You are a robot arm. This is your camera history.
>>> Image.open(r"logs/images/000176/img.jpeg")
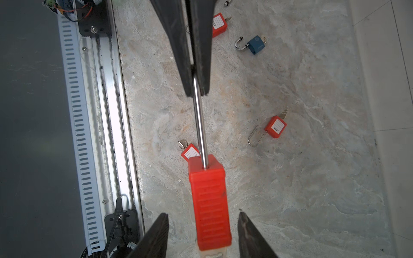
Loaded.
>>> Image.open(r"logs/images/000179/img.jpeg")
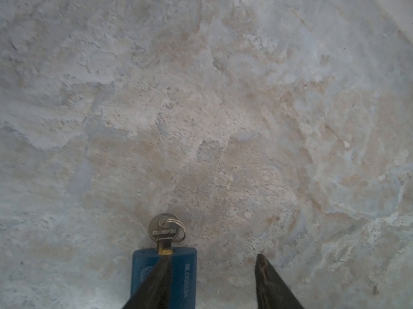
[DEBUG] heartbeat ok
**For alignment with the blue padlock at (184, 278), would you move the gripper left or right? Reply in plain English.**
From what I can see, left.

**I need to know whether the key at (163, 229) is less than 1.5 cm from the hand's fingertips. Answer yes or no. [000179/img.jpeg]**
no

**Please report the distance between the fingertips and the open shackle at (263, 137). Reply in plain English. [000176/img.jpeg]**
I'd put it at 37.0 cm.

